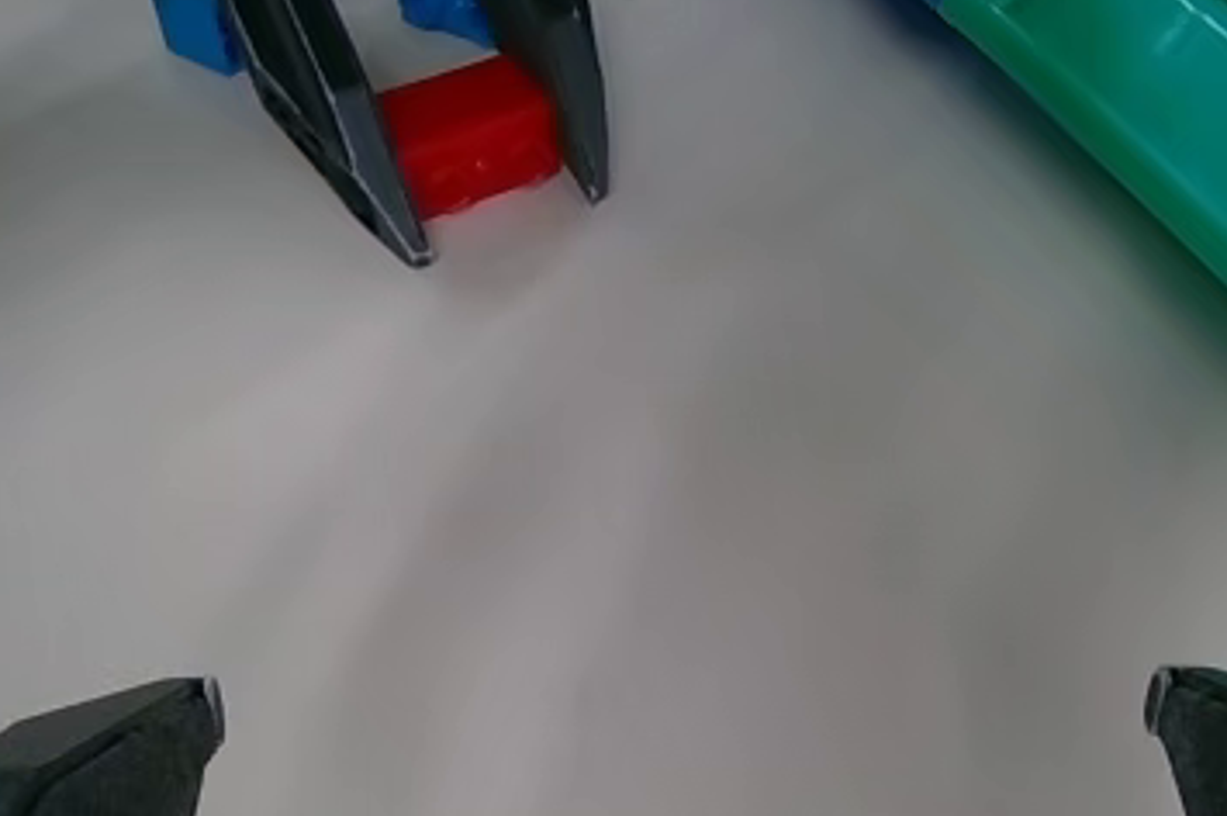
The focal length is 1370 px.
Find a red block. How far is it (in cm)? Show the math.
Pixel: (475, 126)
Opposite edges: (398, 159), (552, 108)
Size in the image = √((552 - 398)² + (159 - 108)²) = 162 px
Physical size ≈ 3.0 cm
Distance = focal length · physical size / size in the image = 1370 · 3.0 / 162 = 25.4 cm
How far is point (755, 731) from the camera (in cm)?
18.3
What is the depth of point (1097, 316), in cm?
22.8
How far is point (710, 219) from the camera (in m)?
0.247
